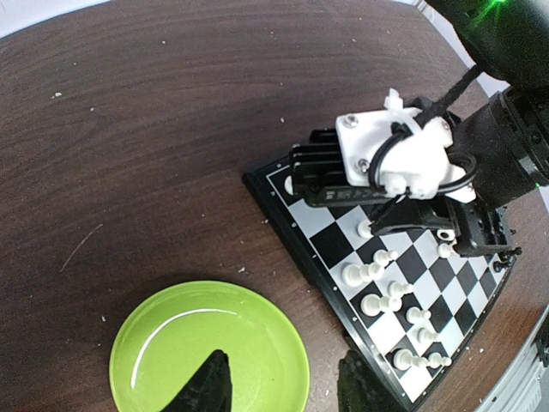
How far back from the lens is the board seen at x=458, y=287? Use a full sentence. -> From the lens, the board seen at x=458, y=287 is about 0.271 m away.
What lateral offset do the fingertips have to make up to be aligned with the board seen at x=458, y=287? Use a full sentence. -> The TCP must translate sideways to align with the board seen at x=458, y=287, by 0.191 m right.
Must the end effector translate rightward to align with the green plate seen at x=191, y=319? True or false? -> False
In this wrist-cam shot, is the white pawn seen at x=372, y=305 on the left or the right side of the fingers? Use a full sentence. -> To bring the tool in line with the white pawn seen at x=372, y=305, nudge it right.
if the hand moves 0.035 m straight ahead, does it still fall short of the green plate seen at x=191, y=319
True or false? -> True
Going 0.21 m along the direction the fingers point: short of the white pawn seen at x=372, y=305 still? True or false? -> False
